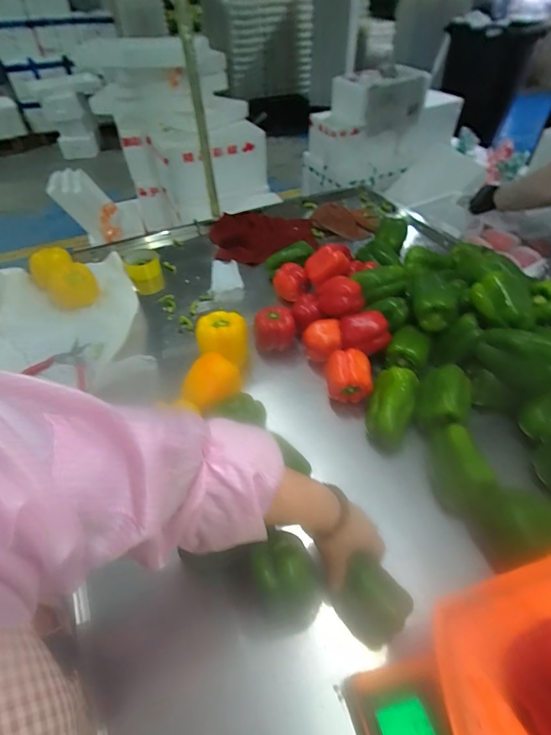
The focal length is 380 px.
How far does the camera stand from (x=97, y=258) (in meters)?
1.024

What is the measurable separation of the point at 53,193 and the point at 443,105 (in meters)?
1.965

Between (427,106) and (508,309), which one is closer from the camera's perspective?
(508,309)

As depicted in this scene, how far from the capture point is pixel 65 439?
0.256m

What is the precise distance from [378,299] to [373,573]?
498mm

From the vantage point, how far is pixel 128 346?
32.32 inches

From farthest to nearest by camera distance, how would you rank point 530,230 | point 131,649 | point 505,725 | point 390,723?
point 530,230 > point 131,649 > point 390,723 > point 505,725

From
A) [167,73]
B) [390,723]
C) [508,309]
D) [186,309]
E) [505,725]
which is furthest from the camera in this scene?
[167,73]

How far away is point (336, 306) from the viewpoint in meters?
0.708

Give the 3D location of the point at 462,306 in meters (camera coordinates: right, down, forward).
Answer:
(0.356, -0.116, 0.728)

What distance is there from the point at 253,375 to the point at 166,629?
41.9cm

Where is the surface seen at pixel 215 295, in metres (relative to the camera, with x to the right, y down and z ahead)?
(-0.142, -0.170, 0.905)

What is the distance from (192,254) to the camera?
3.433 ft

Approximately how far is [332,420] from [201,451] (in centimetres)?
40.7

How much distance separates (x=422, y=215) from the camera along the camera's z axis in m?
1.224

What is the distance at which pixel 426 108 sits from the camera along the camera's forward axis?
1.931 m

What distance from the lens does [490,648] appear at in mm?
363

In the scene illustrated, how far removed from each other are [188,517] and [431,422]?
0.434 metres

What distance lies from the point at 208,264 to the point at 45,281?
38.0 cm

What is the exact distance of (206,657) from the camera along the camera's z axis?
48.3 centimetres

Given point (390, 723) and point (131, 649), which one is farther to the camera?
point (131, 649)

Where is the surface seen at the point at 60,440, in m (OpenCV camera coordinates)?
(-0.141, 0.048, 0.250)

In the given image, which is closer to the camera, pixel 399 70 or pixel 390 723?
pixel 390 723
